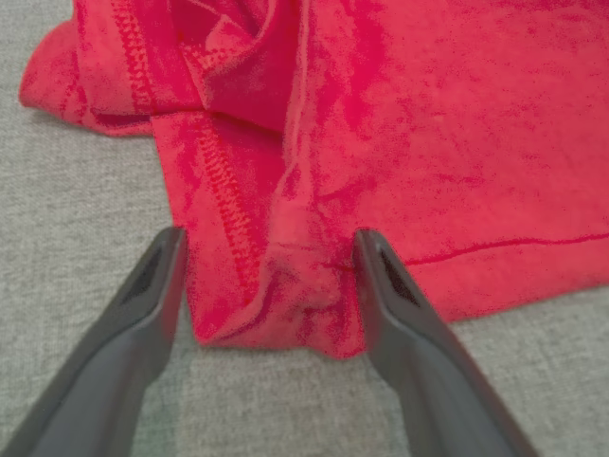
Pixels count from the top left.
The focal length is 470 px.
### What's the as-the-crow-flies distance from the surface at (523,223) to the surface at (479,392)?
57 mm

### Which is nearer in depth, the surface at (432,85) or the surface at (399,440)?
the surface at (399,440)

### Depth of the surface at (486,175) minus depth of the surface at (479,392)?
46 mm

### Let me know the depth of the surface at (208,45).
121 mm

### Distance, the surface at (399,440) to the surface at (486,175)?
65 mm

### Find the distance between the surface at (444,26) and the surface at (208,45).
63 mm

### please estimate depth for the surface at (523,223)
115 mm

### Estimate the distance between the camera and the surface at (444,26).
127 mm

